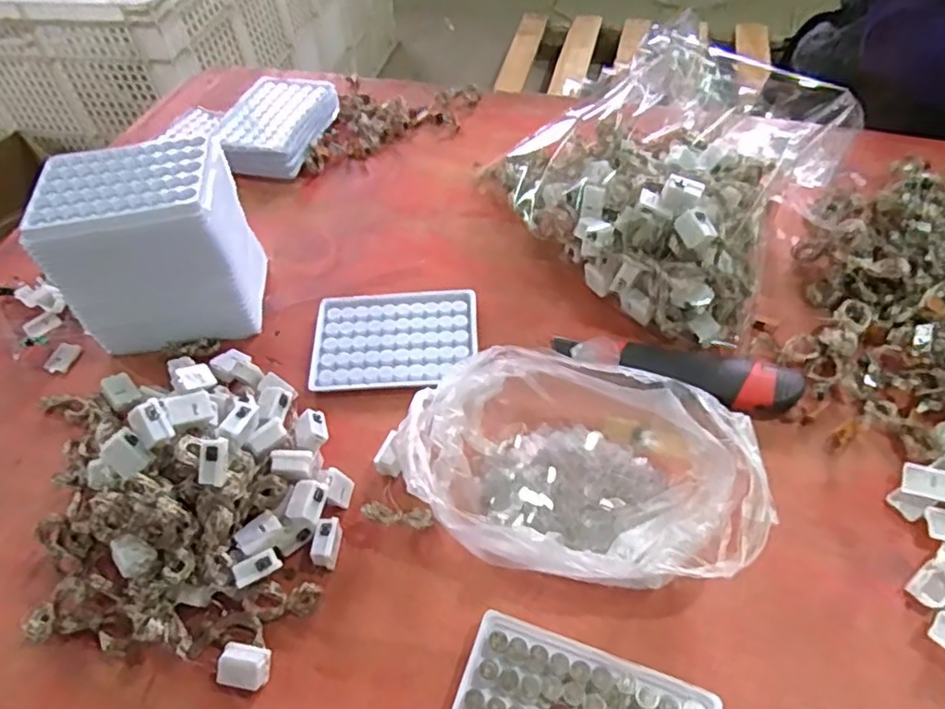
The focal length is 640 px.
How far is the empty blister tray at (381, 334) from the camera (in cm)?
51.4
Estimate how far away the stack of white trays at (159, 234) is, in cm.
51.0
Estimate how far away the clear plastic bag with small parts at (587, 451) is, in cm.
40.2
